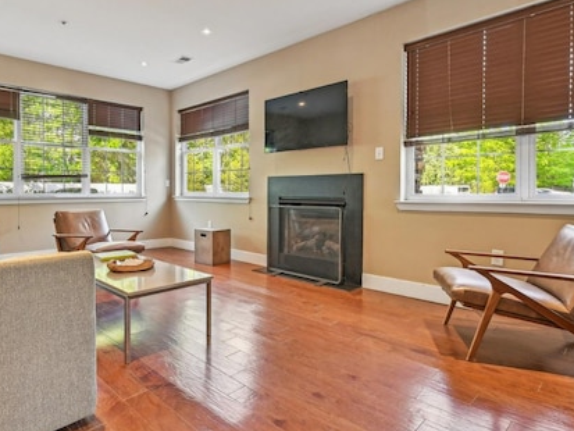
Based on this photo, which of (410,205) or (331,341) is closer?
(331,341)

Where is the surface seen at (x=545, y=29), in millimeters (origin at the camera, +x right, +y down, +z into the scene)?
(1903, -1403, 3104)

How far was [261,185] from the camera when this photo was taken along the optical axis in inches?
197

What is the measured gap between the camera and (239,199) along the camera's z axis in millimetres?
5255

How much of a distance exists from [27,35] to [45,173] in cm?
183

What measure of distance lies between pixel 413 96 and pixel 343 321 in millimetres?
2220

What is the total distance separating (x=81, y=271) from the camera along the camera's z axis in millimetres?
1407

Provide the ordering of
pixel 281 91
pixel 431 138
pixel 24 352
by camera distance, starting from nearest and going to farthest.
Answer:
1. pixel 24 352
2. pixel 431 138
3. pixel 281 91

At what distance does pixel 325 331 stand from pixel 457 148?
6.84ft

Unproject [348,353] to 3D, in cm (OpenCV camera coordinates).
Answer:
(36, 87, 247)

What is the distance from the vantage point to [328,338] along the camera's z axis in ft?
8.81

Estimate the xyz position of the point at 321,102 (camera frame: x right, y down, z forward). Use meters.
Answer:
(0.35, -1.26, 4.21)

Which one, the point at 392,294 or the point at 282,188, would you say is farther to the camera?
the point at 282,188

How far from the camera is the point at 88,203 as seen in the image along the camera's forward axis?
5.26m

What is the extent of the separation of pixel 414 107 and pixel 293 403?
2947mm

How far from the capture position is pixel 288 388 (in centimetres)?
198

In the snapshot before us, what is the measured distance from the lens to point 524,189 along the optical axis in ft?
10.9

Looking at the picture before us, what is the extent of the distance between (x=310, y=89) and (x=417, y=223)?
1.88 m

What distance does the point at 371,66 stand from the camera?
12.9 feet

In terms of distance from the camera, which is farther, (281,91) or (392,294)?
(281,91)

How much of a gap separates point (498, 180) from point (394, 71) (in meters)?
1.37

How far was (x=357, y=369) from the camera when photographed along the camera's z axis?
227 centimetres

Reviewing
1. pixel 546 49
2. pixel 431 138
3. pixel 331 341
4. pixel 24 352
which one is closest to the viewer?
pixel 24 352
